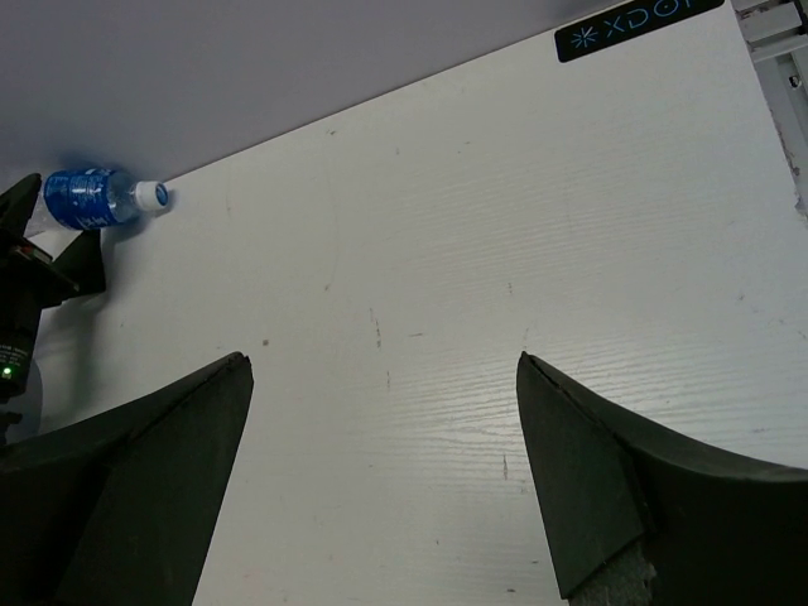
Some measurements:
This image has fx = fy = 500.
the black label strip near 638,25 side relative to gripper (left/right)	right
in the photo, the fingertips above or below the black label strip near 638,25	below
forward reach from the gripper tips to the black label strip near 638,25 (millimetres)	306
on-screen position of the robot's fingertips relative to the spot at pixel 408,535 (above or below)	above
